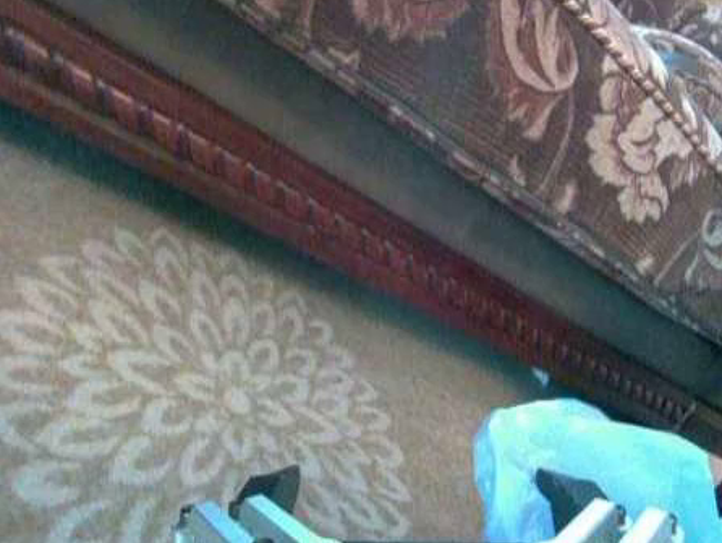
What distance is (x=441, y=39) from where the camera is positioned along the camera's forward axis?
545 millimetres

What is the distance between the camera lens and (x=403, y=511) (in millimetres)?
605

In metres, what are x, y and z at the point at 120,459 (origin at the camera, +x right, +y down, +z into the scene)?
(-0.201, 0.119, 0.448)

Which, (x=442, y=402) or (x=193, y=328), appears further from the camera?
(x=442, y=402)

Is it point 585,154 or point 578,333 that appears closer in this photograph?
point 585,154

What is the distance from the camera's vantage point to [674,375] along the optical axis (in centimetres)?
100.7

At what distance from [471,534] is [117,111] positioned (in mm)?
535

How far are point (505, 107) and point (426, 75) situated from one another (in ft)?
0.334

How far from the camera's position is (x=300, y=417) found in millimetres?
603

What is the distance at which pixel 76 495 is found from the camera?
411 millimetres

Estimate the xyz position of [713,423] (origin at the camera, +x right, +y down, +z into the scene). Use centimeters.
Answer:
(78.6, 25.4, 110.9)

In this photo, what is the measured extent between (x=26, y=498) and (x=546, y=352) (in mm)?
728

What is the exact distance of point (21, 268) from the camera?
1.703 ft

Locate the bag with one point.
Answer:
(617,482)

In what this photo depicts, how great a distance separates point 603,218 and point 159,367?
55.3 centimetres

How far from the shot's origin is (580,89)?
2.008 feet

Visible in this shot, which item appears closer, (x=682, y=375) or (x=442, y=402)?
(x=442, y=402)

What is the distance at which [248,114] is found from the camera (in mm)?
611
